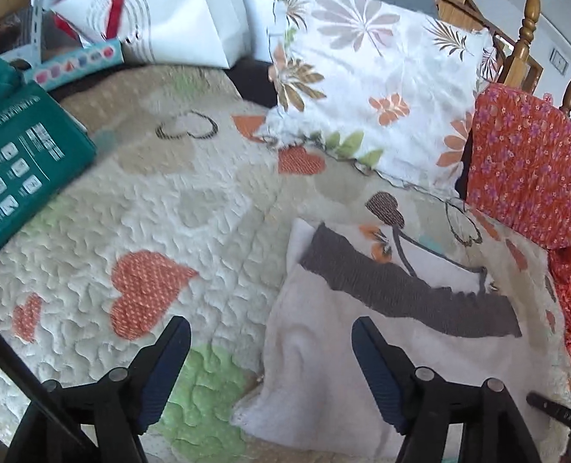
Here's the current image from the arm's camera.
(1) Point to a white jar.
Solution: no white jar visible
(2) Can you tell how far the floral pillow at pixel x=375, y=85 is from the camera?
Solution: roughly 413 mm
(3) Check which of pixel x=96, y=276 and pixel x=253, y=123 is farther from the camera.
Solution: pixel x=253, y=123
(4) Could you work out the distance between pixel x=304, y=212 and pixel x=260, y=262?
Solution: roughly 106 mm
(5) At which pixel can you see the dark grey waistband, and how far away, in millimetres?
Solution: x=409, y=292, 287 mm
